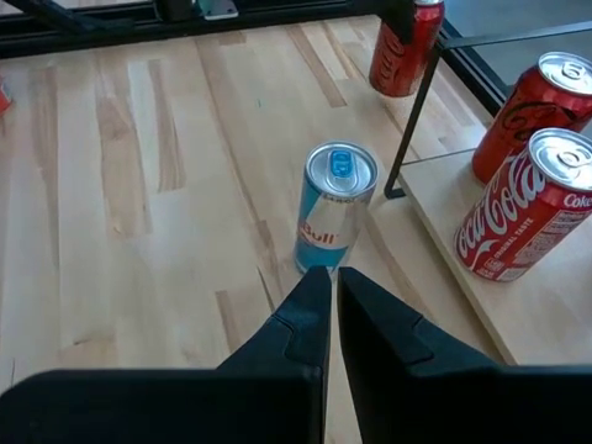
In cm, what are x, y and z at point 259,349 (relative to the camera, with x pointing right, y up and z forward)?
(-0.6, -2.0, 6.3)

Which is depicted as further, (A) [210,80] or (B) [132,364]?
(A) [210,80]

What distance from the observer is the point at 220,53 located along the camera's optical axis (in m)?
0.571

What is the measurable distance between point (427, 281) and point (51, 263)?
1.165 feet

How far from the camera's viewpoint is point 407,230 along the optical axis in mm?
418

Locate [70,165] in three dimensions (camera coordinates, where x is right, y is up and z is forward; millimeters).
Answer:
(-246, 61, 438)

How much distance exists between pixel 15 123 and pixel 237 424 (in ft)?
1.826

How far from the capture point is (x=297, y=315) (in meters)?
0.076

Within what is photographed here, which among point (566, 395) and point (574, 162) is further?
point (574, 162)

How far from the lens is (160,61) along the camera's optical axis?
55.3cm

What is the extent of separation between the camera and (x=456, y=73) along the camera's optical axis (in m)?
0.579

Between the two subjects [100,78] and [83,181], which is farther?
[100,78]

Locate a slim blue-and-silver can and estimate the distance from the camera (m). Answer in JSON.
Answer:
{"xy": [333, 206], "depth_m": 0.279}

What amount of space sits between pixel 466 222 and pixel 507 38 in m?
0.152

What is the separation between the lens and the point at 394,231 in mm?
416

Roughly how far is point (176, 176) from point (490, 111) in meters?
0.417

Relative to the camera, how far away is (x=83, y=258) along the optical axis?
0.377 meters

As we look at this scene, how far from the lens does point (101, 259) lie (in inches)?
14.87
